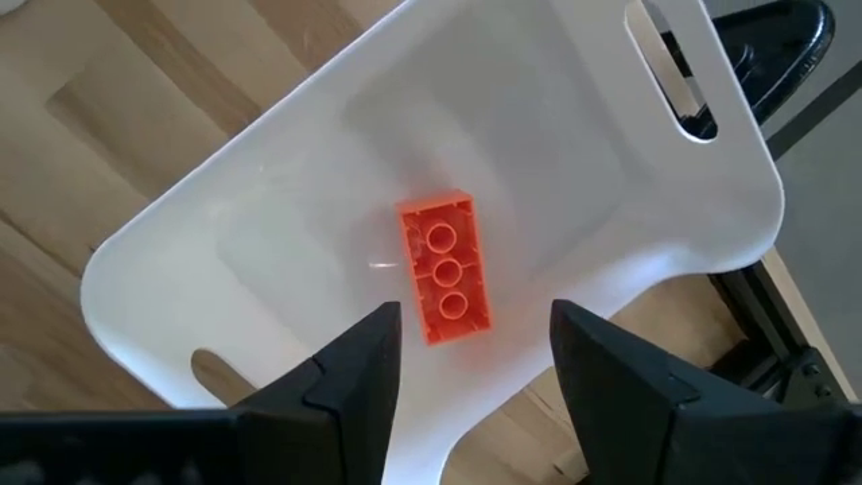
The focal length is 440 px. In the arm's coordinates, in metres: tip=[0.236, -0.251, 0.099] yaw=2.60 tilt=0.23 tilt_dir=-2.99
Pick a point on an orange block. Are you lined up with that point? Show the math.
Orange block: pixel (438, 217)
Going straight down, the gripper lands at: (430, 245)
Error right in the image ≈ 0.004 m
Error up in the image ≈ 0.012 m
Image right, in the arm's axes = (cos(yaw), sin(yaw)) = (cos(2.60), sin(2.60)) = (-0.857, 0.516)
Image up, in the arm's axes = (-sin(yaw), cos(yaw)) = (-0.516, -0.857)
Move = error right × image right + error up × image up = 0.004 × (-0.857, 0.516) + 0.012 × (-0.516, -0.857) = (-0.010, -0.008) m
New position = tip + move = (0.236, -0.251) + (-0.010, -0.008) = (0.226, -0.259) m
Distance to move = √((-0.010)² + (-0.008)²) = 0.013 m
Lined up (within 0.02 m)? 0.013 < 0.02, so yes
